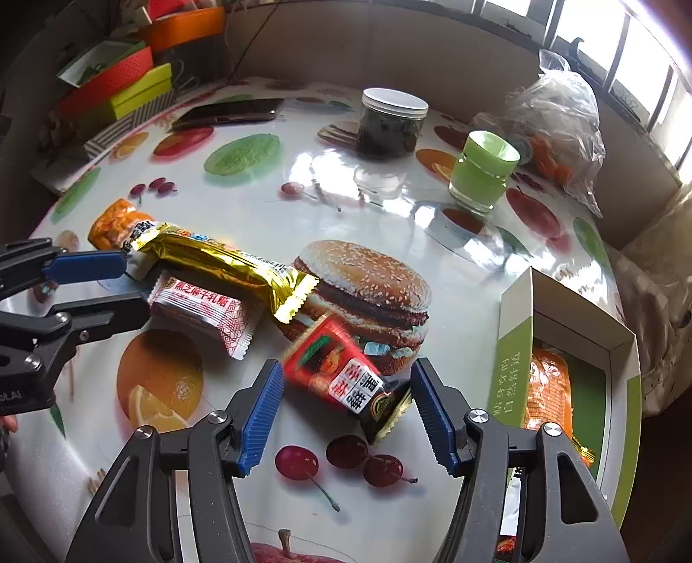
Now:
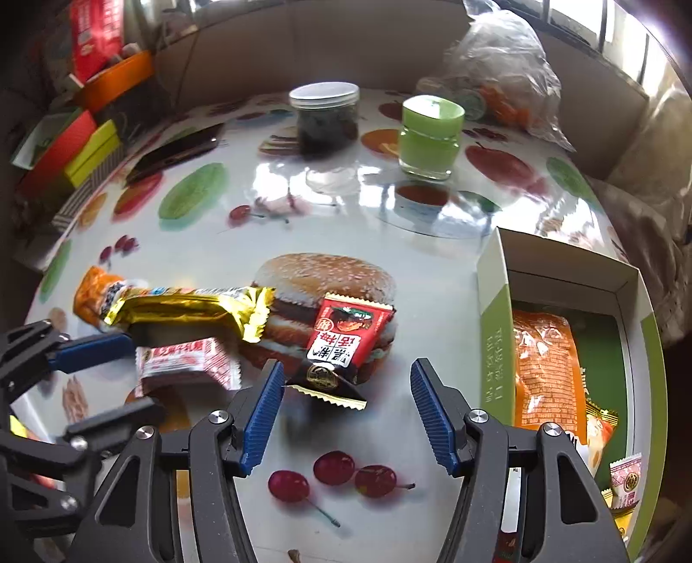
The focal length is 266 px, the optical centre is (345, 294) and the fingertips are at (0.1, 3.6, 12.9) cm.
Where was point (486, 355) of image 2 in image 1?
[499, 374]
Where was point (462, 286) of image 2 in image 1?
[486, 310]
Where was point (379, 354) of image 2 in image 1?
[407, 352]
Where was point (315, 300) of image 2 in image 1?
[357, 290]
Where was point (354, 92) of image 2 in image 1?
[424, 108]
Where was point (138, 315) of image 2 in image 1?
[169, 253]
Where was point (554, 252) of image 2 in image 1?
[569, 301]
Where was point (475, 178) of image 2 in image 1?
[510, 217]
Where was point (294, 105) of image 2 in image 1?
[365, 103]
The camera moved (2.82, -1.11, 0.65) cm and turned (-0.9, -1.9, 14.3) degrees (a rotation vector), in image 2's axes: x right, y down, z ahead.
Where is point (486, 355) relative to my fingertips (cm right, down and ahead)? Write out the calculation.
Same point in image 1: (499, 374)
Lens distortion: too large to triangulate
Depth: about 12.1 cm
Right of the camera: about 7.3 cm
Down from the camera: about 3.1 cm
Offset = (right, down, depth) - fingertips = (7.3, 3.1, 12.1) - (0.1, 3.6, 12.9) = (7.2, -0.5, -0.8) cm
Between the fingers? no
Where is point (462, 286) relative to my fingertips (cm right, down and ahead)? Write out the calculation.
Same point in image 1: (486, 310)
Lens distortion: too large to triangulate
Depth: about 15.3 cm
Right of the camera: about 7.3 cm
Down from the camera: about -0.5 cm
Offset = (right, down, depth) - fingertips = (7.3, -0.5, 15.3) - (0.1, 3.6, 12.9) = (7.2, -4.1, 2.4) cm
Between the fingers? no
